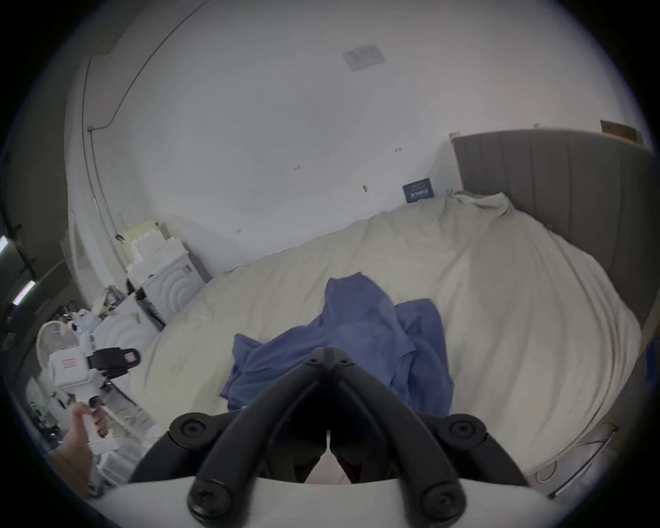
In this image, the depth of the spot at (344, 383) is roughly 7 centimetres.
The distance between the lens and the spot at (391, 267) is 58 centimetres.
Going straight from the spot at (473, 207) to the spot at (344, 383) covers 84 centimetres.
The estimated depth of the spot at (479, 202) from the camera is 61 centimetres.
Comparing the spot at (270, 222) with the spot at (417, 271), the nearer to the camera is the spot at (417, 271).
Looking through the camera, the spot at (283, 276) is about 88 centimetres away.
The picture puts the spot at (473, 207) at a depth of 63 centimetres.
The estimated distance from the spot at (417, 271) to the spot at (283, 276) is 59 centimetres.
